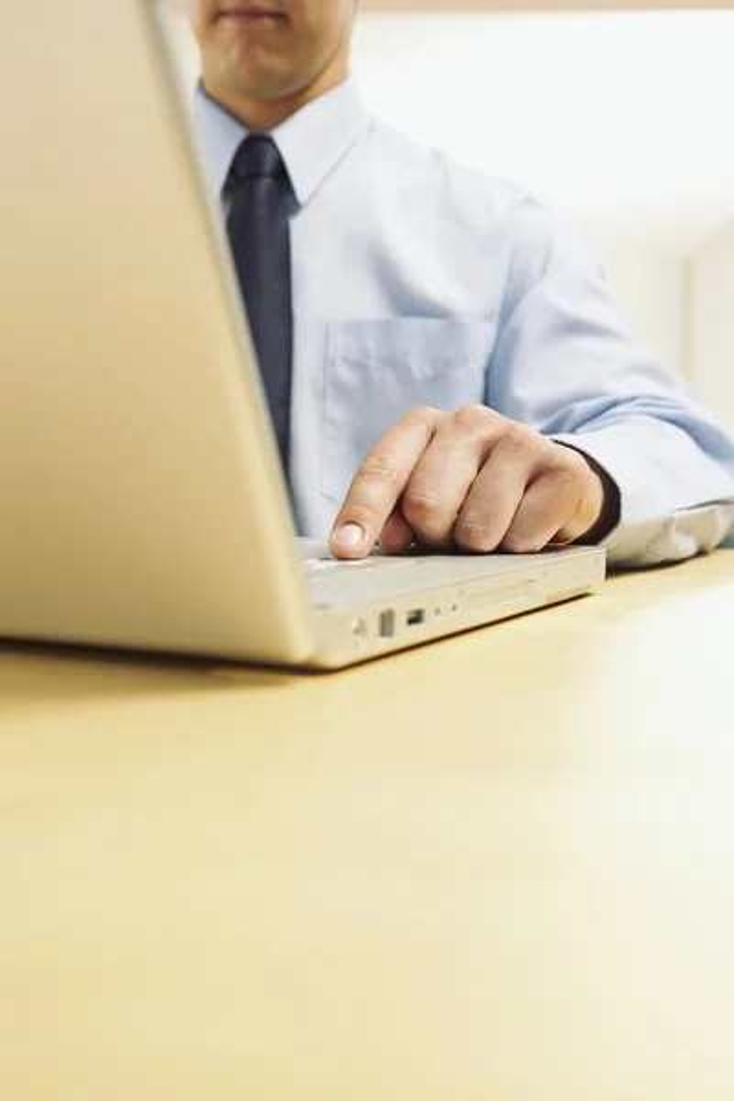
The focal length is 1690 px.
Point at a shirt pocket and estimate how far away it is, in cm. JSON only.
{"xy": [393, 382], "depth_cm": 127.1}
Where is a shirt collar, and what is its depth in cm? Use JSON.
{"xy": [290, 138], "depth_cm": 130.0}
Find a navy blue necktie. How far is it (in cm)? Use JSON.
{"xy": [266, 266], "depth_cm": 125.0}
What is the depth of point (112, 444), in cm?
65.1
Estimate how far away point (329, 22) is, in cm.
131.9
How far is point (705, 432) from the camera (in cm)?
114.4
